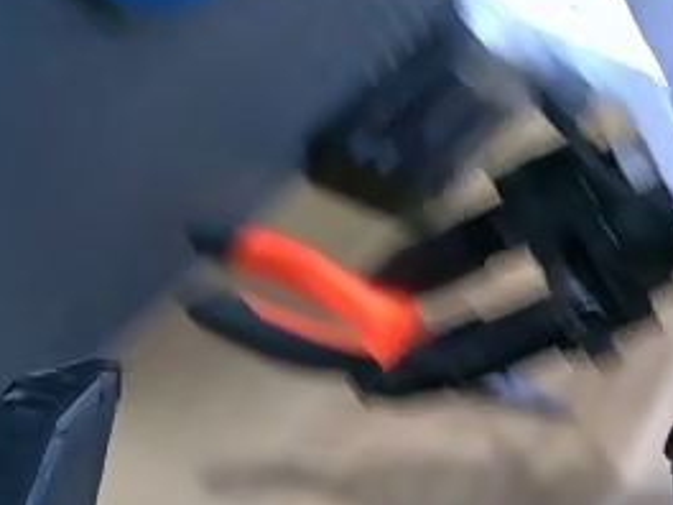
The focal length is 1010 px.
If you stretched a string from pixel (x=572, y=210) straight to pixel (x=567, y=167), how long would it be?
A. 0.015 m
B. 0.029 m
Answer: A. 0.015 m
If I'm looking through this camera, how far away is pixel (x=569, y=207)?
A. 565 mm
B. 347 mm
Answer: B. 347 mm
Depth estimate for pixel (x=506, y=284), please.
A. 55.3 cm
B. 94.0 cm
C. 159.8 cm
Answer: A. 55.3 cm
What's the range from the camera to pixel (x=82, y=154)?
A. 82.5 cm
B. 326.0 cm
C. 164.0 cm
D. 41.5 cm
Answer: D. 41.5 cm
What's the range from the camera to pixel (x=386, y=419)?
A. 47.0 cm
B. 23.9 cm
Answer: A. 47.0 cm
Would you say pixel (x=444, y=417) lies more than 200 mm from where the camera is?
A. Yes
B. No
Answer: A. Yes
